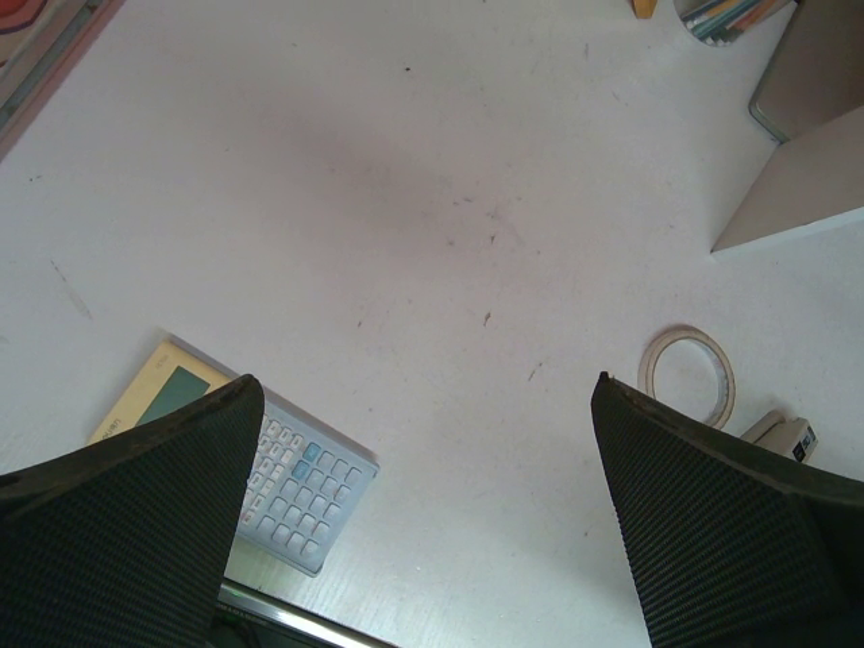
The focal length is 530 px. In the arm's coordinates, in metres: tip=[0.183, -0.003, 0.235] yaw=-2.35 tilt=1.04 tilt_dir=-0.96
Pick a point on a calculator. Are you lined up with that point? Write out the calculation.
Calculator: pixel (311, 475)
Where the gripper would land, going straight down: (329, 391)
Offset right in the picture ≈ -0.013 m
Offset up in the picture ≈ -0.055 m
Picture right, in the arm's axes = (cos(yaw), sin(yaw)) = (cos(-2.35), sin(-2.35)) = (-0.703, -0.711)
Picture up, in the arm's axes = (-sin(yaw), cos(yaw)) = (0.711, -0.703)
Move = offset right * picture right + offset up * picture up = -0.013 * (-0.703, -0.711) + (-0.055) * (0.711, -0.703) = (-0.030, 0.048) m
New position = tip + move = (0.183, -0.003) + (-0.030, 0.048) = (0.153, 0.045) m
Length of the move = sqrt((-0.030)^2 + 0.048^2) = 0.057 m
Lined up (within 0.02 m)? 0.057 >= 0.02, so no
